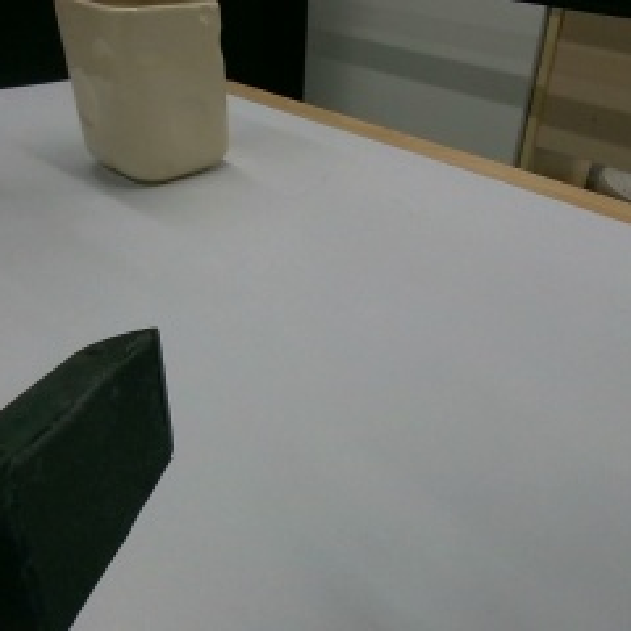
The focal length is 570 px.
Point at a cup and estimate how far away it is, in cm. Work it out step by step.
Pixel: (140, 46)
Edge pixels: (76, 92), (225, 84)
Size in the image = √((225 - 76)² + (92 - 84)²) = 149 px
Physical size ≈ 9.5 cm
Depth = focal length × physical size / size in the image = 570 × 9.5 / 149 = 36.3 cm
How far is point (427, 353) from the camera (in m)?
0.256
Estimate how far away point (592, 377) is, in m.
0.250
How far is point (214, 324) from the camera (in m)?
0.261
